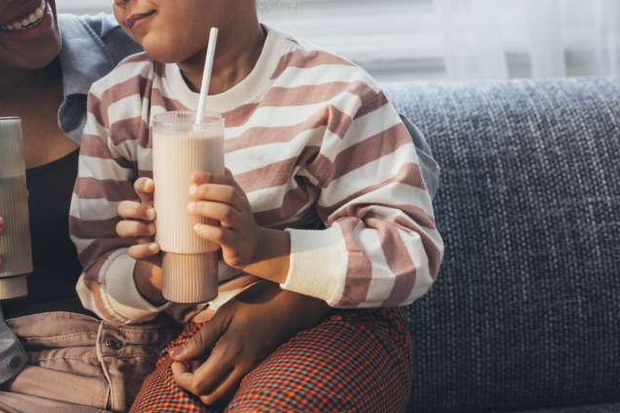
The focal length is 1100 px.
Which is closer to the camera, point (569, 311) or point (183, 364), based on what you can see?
point (183, 364)

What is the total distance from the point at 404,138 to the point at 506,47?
3.89 ft

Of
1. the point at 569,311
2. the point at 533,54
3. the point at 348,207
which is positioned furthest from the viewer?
the point at 533,54

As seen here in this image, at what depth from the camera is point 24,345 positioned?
1.50 m

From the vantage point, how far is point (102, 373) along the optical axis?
4.74 feet

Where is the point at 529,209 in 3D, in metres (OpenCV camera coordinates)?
(0.36, 0.00, 1.85)

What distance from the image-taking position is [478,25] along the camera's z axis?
2368mm

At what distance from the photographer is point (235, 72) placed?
1427 mm

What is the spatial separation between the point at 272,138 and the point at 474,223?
58 centimetres

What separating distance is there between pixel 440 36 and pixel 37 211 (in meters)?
1.18

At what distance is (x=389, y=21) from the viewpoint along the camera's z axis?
8.26ft

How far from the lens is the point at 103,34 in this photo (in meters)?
1.71

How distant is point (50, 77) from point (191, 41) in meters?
0.36

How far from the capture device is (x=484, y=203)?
184 cm

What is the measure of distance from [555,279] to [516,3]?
0.85 metres

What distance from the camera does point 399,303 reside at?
1.29 metres

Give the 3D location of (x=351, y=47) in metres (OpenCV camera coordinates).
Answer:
(0.09, -0.36, 2.48)

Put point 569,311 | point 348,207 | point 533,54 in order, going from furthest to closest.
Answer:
point 533,54 > point 569,311 > point 348,207

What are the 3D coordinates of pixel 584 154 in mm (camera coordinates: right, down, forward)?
(457, -89, 1897)

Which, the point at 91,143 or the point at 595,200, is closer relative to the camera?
the point at 91,143

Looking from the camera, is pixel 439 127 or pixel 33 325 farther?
pixel 439 127

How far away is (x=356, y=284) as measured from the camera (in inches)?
49.1

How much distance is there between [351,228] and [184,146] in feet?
0.75
